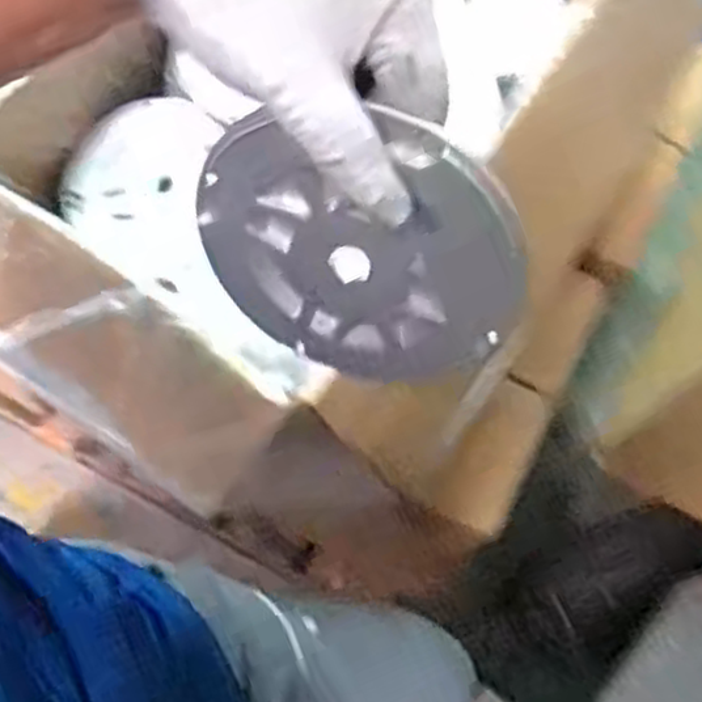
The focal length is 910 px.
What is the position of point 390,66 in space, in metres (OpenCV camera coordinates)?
(0.012, -0.096, 0.322)

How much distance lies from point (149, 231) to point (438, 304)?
0.315m

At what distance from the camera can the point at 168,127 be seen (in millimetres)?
654

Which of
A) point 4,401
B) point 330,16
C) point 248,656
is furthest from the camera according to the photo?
point 4,401

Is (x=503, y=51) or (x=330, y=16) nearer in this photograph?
(x=330, y=16)

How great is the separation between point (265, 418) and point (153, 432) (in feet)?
0.269

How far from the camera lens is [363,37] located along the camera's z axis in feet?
0.998

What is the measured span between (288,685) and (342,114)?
1.217 ft

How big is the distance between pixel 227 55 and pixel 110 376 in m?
0.294

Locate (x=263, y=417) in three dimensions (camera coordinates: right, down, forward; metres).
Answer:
(-0.051, 0.038, 0.517)

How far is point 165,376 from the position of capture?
53.8 centimetres

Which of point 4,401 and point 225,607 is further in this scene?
point 4,401

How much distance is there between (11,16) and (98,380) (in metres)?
0.276

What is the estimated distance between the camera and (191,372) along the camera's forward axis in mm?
529

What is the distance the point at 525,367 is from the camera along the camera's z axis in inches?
29.41

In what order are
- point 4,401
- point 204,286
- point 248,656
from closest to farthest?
point 248,656 < point 204,286 < point 4,401

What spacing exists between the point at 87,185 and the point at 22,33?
0.324m

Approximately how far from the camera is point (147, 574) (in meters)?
0.539

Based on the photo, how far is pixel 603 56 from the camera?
593 millimetres

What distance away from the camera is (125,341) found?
0.540m

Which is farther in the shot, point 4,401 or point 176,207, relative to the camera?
point 4,401

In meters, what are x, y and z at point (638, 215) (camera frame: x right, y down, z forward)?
(0.239, -0.112, 0.807)

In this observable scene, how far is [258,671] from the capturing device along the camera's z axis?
0.539 m
